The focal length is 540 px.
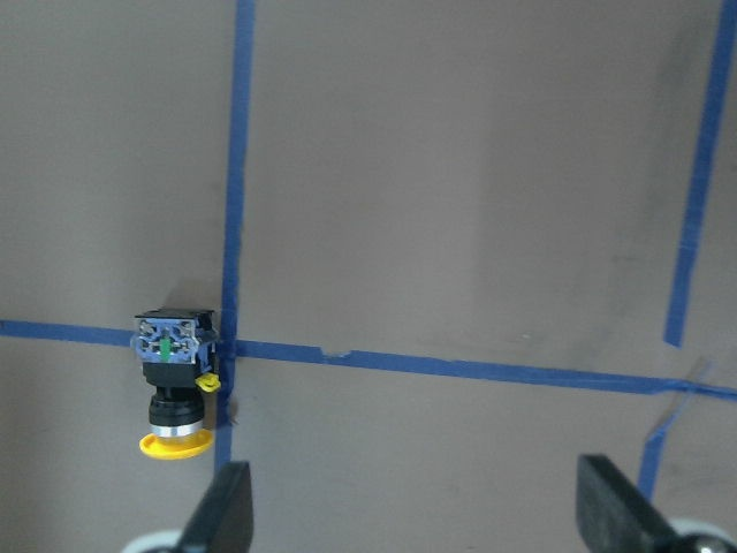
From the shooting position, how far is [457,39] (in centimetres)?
26.9

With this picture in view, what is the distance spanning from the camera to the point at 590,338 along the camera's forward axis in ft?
0.94

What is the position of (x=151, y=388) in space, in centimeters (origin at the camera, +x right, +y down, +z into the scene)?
(-12.7, 6.4, 31.0)

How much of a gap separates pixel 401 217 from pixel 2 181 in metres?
0.22

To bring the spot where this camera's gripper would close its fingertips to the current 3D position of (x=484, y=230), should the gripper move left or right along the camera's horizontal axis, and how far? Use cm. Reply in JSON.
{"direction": "right", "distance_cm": 4.8}

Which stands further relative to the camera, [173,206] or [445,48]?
[173,206]

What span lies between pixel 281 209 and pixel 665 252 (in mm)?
202

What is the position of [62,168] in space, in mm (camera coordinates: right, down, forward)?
(-170, -61, 295)

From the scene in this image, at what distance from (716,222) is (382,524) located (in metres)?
0.24

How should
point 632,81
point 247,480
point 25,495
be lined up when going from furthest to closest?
point 25,495 > point 632,81 > point 247,480

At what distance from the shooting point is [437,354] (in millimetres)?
293

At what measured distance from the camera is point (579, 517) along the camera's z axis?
0.14 meters

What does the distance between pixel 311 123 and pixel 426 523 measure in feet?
0.77

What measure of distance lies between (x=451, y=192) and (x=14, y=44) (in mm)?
249

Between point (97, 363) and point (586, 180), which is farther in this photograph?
point (97, 363)

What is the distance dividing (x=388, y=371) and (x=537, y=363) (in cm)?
8.1

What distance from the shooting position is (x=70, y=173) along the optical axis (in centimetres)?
29.5

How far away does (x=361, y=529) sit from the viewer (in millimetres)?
312

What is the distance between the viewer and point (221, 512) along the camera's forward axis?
119mm

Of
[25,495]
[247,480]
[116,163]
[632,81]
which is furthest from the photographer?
[25,495]

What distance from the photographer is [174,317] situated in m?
0.28

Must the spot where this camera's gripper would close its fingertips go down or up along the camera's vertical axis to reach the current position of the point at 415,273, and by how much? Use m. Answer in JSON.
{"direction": "up", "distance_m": 0.060}

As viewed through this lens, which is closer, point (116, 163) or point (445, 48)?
point (445, 48)

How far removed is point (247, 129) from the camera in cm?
28.4

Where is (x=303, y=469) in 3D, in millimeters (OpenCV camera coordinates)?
(-39, 111, 310)

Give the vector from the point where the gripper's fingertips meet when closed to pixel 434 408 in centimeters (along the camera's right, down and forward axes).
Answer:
(2.4, 1.5, 13.8)

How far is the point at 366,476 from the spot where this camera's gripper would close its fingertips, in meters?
0.16
